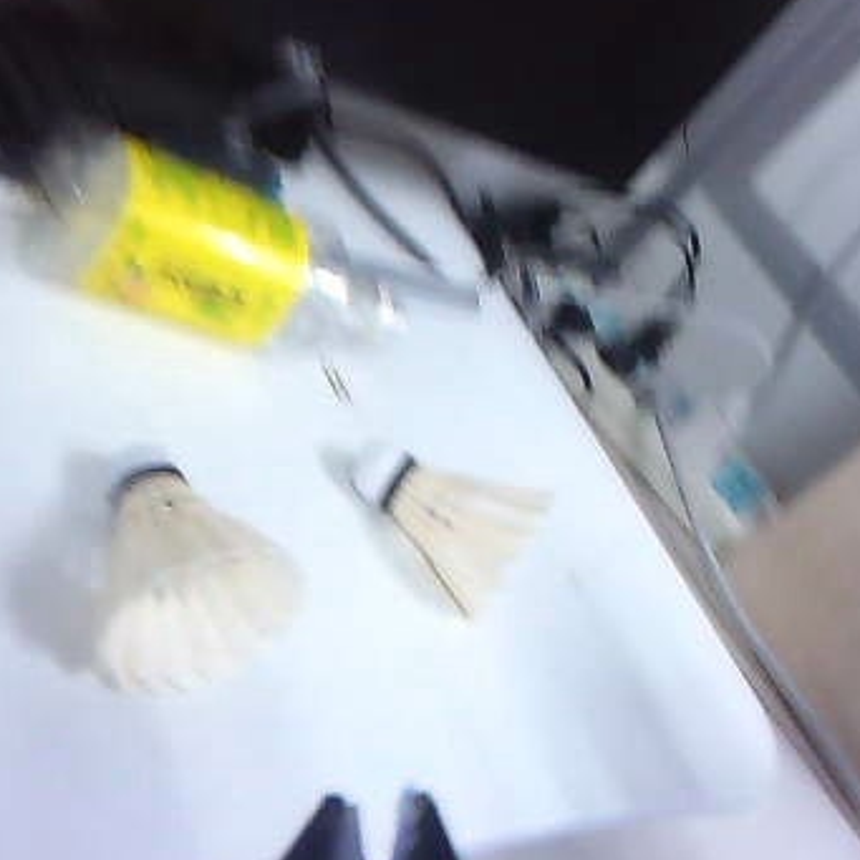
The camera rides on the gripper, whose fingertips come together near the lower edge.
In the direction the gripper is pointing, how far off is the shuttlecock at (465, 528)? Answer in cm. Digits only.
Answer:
32.9
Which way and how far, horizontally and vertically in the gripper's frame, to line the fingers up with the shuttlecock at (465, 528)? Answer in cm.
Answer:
0.7 left, 21.7 down
